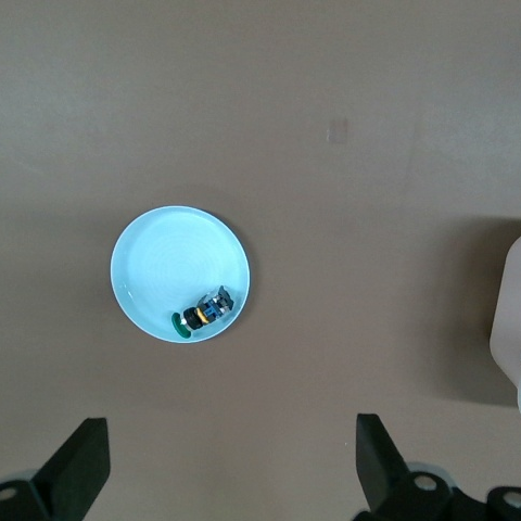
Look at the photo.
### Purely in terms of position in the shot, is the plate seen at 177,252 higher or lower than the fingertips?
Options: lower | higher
higher

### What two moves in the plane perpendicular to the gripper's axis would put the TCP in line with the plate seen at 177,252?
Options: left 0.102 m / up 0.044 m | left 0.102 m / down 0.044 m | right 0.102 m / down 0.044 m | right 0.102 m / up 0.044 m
left 0.102 m / up 0.044 m

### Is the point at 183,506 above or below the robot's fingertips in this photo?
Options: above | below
below

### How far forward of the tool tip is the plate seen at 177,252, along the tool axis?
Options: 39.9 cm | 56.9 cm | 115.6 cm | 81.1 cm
39.9 cm

